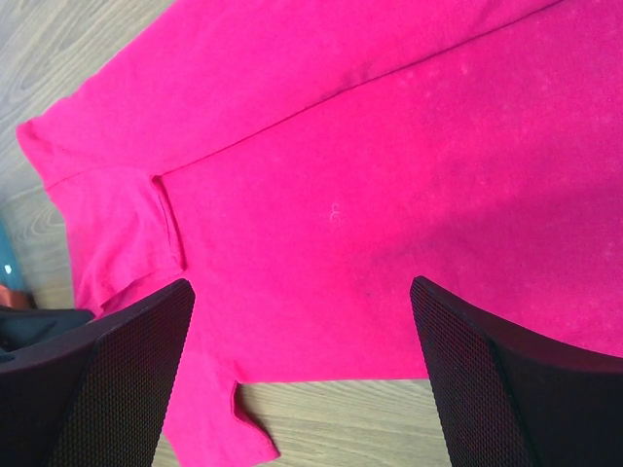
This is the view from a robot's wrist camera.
**If I'm looking through this camera, how far away is the pink cloth near [341, 175] (cm)?**
26.1 cm.

**Compute the depth of the spot at [41, 430] in camera coordinates. Measure in cm.**
6.9 cm.

**Tell me how far into the scene the spot at [252, 151] sits, measured from the camera. Measure in cm.**
29.7 cm.

